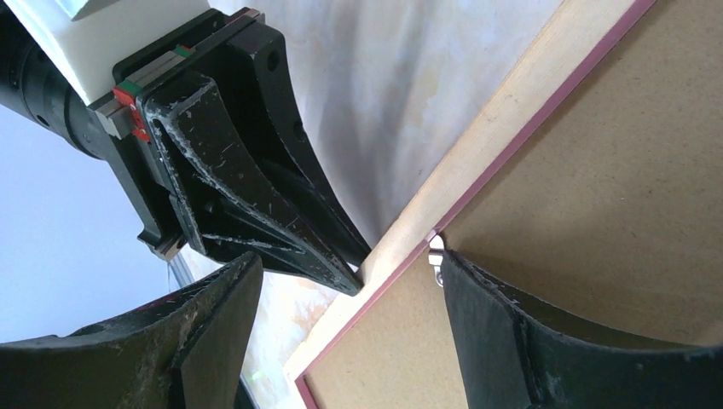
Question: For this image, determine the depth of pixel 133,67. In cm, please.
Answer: 11.5cm from the camera.

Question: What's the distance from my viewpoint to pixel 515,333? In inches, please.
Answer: Pixel 515,333 sits about 3.2in away.

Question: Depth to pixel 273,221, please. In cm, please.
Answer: Maybe 15.1cm.

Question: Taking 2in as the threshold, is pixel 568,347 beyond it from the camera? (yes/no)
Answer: Yes.

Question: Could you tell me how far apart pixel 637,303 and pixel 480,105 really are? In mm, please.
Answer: I'd say 81mm.

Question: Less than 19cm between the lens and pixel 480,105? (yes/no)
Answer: Yes.

